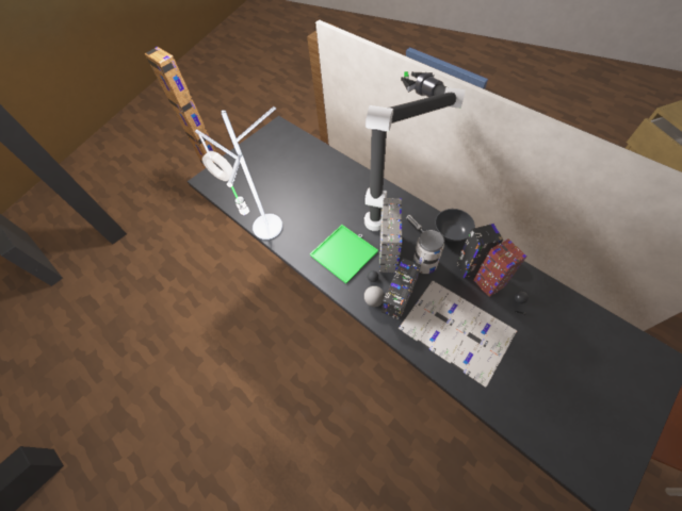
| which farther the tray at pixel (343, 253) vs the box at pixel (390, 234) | the tray |
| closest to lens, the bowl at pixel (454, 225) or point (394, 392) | the bowl at pixel (454, 225) |
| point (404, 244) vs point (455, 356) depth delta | 0.2m |
